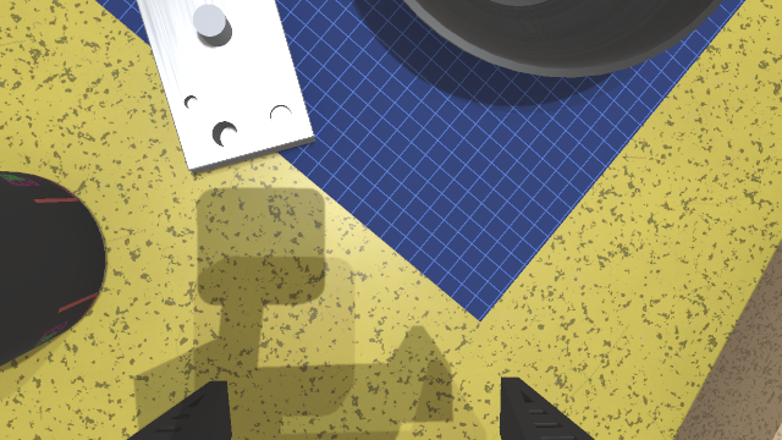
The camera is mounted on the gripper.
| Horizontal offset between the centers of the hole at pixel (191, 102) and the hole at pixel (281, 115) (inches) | 1.4 |
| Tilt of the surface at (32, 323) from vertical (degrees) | 0 |
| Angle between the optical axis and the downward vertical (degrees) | 7 |
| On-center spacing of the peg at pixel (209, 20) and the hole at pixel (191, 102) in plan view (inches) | 1.2 |
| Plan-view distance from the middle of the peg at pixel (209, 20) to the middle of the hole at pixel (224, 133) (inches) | 1.6 |
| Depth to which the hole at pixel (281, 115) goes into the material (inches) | 0.2 |
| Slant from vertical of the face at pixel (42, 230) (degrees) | 0 |
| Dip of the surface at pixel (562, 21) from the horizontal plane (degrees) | 46 |
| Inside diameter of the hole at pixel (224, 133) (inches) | 0.4 |
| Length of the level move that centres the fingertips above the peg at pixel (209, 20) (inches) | 5.2 |
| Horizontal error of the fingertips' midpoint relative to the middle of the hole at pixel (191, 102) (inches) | 4.4 |
